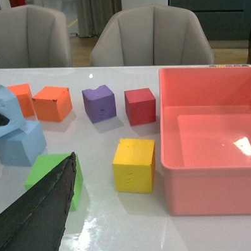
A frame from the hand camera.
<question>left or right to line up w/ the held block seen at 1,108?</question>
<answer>left</answer>
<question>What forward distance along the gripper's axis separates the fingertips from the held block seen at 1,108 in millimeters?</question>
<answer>266</answer>
